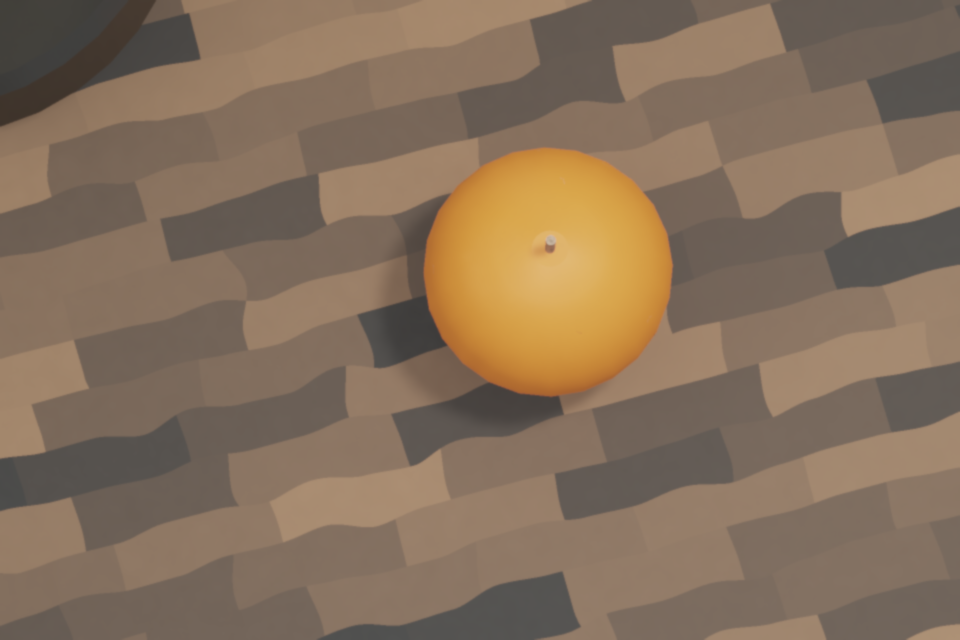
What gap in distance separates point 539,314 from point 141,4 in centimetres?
14.1

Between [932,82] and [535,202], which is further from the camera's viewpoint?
[932,82]

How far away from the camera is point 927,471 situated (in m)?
0.842

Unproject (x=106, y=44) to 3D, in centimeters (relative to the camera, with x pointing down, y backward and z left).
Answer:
(-7.1, -84.3, 9.6)

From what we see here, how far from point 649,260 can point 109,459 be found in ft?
0.497

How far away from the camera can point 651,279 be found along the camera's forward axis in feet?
2.639

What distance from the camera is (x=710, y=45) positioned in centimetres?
86.3

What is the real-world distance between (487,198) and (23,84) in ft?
0.407

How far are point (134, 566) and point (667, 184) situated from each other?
0.170 m

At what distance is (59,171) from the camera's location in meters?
0.857

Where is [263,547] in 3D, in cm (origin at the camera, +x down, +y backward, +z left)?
(5.8, -83.9, 5.6)

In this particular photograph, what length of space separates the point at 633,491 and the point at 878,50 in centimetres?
13.4

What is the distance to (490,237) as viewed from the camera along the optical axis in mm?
798

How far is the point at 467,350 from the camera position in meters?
0.809

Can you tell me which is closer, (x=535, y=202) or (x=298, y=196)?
(x=535, y=202)

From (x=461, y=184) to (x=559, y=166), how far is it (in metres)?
0.027

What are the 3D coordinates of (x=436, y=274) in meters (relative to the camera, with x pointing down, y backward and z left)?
(-0.011, -0.809, 0.011)

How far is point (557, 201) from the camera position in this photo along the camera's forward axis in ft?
2.618

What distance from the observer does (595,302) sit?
0.796 m

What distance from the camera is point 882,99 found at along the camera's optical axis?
0.860 meters
